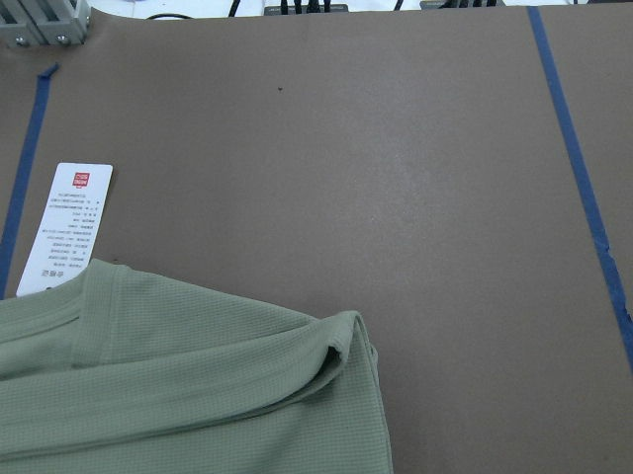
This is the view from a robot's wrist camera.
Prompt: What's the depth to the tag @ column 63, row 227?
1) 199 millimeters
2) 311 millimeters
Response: 2)

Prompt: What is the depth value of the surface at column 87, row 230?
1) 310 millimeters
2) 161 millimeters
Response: 1)

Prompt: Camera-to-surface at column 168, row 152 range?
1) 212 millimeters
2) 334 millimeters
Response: 2)

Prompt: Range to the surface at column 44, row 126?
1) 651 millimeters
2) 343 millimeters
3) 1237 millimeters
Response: 2)

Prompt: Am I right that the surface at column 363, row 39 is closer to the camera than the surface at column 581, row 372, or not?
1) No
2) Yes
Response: 1)

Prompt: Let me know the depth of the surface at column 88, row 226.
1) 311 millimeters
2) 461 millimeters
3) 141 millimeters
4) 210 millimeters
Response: 1)

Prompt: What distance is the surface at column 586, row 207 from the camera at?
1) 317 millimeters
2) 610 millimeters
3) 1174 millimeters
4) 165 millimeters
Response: 1)

